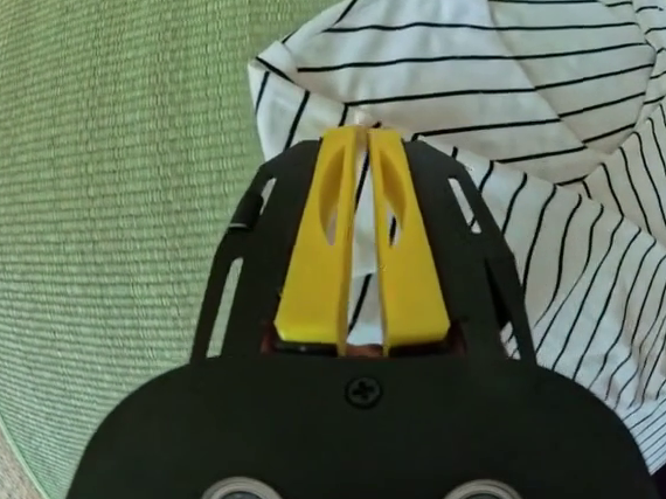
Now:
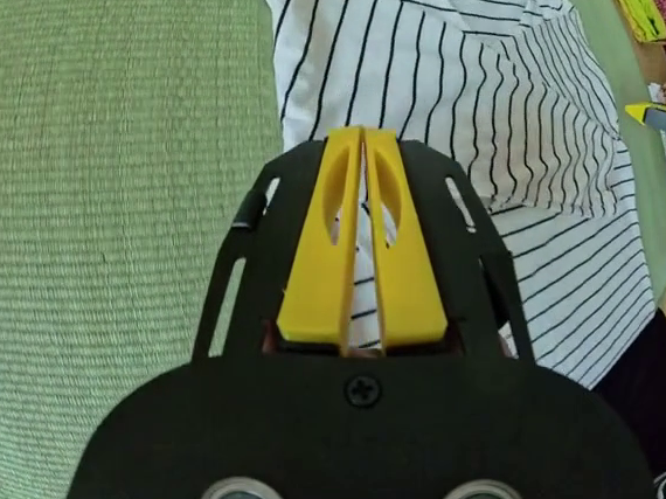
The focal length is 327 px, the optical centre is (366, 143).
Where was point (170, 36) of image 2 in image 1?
[168, 261]
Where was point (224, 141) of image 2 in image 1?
hidden
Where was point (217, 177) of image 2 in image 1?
hidden
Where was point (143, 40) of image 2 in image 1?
[141, 266]
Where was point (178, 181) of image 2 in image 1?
hidden
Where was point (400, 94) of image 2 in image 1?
hidden
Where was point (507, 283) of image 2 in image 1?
on the gripper
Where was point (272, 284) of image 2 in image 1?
on the gripper
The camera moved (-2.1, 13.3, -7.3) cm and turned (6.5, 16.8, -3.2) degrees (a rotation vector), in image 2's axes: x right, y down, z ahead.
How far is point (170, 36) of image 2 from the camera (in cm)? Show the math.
Same point in image 1: (168, 261)
Lens distortion: too large to triangulate
Depth ≈ 17.4 cm
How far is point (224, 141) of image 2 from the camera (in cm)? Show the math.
Same point in image 1: hidden, so can't triangulate
Depth ≈ 17.6 cm
